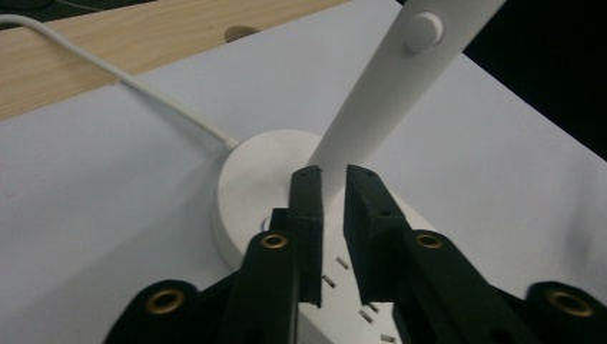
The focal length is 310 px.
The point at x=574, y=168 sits 35.3 centimeters from the camera.
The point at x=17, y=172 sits 16.1 centimeters from the camera.
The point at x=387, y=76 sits 9.7 centimeters from the camera.
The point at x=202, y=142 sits 20.8 centimeters from the camera.
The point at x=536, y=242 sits 26.6 centimeters from the camera.
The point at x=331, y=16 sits 35.0 centimeters from the camera.
